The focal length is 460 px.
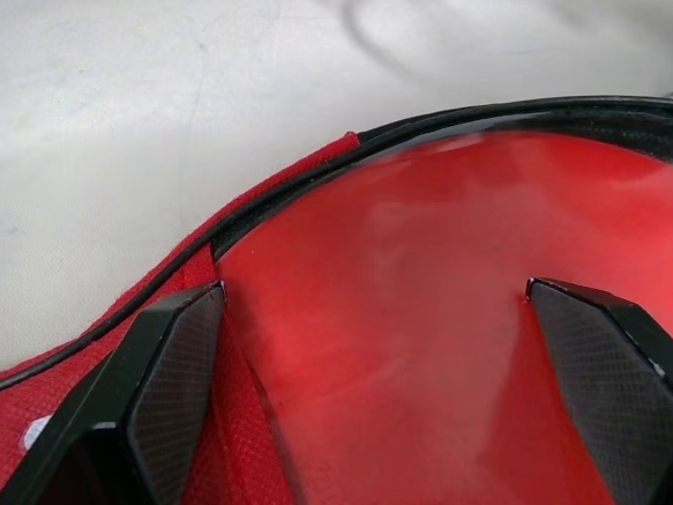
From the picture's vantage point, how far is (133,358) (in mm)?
67

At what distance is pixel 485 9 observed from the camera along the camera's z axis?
0.165m

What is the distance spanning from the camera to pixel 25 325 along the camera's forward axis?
10.4 centimetres

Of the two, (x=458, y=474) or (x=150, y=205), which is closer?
(x=458, y=474)

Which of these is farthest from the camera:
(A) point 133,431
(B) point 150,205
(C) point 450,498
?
(B) point 150,205

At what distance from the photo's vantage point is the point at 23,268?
0.369 feet

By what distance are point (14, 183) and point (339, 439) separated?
0.114 m

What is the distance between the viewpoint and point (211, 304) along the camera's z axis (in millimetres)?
92

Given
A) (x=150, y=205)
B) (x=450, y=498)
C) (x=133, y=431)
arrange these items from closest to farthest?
(x=133, y=431) → (x=450, y=498) → (x=150, y=205)

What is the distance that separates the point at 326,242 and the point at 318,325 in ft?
0.069

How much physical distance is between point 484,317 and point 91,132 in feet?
0.406

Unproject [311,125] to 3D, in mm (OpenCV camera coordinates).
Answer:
(-8, -39, 139)

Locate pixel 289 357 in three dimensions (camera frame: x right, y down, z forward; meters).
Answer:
(-0.010, 0.022, 0.095)

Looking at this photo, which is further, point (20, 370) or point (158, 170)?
point (158, 170)

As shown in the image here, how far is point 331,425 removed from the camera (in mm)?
89

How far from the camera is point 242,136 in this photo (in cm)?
13.6

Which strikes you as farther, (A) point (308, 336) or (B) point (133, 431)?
(A) point (308, 336)

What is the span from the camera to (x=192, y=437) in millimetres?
76

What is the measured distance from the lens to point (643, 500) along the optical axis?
2.60 inches

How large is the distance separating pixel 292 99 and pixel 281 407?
0.095 metres

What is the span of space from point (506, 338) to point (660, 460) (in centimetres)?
3.8

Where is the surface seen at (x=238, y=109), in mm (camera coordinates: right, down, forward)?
(-30, -44, 142)
